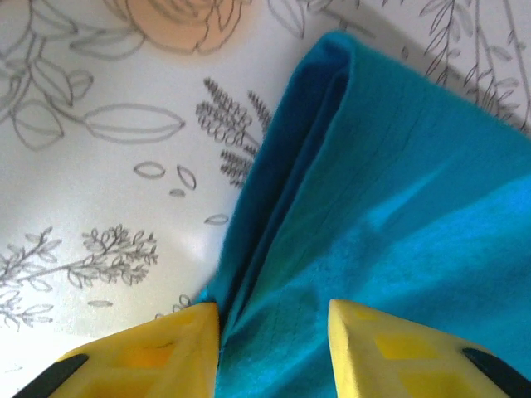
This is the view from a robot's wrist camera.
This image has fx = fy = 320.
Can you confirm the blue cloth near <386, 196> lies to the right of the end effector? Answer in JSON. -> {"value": true}
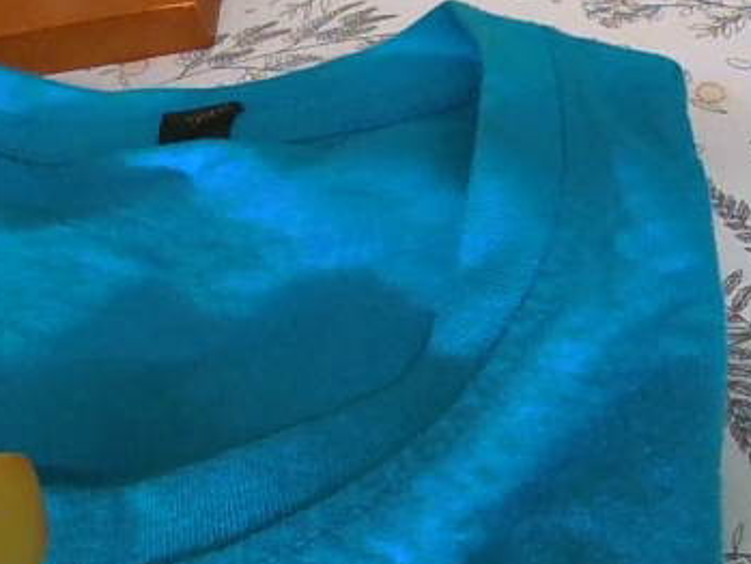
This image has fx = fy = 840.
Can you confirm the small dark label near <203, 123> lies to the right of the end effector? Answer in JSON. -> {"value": false}
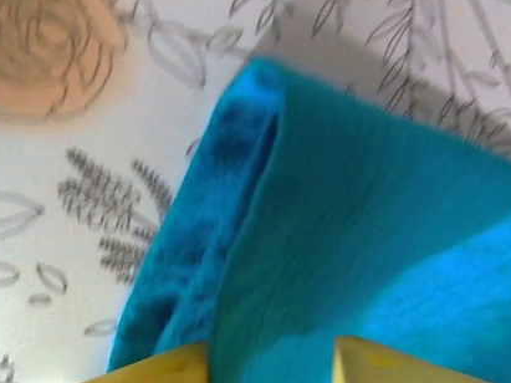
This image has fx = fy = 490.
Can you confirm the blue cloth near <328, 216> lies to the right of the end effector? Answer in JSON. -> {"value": true}
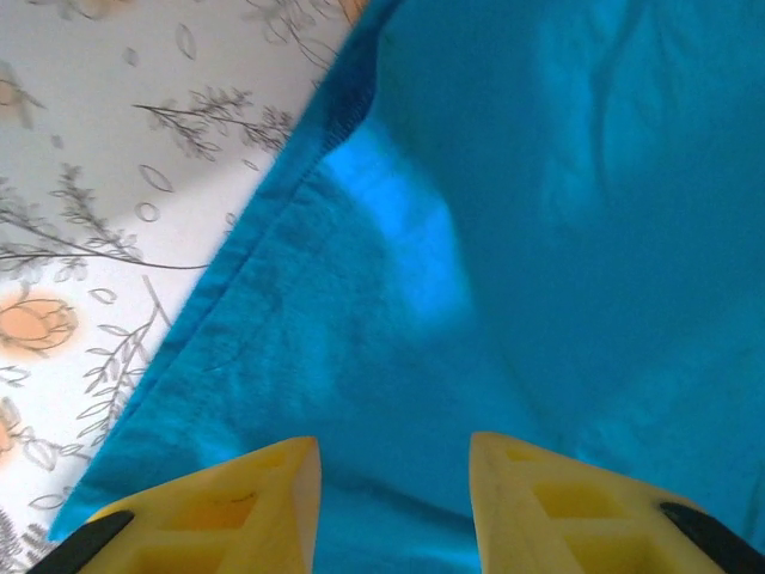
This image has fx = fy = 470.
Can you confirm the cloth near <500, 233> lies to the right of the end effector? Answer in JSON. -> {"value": true}
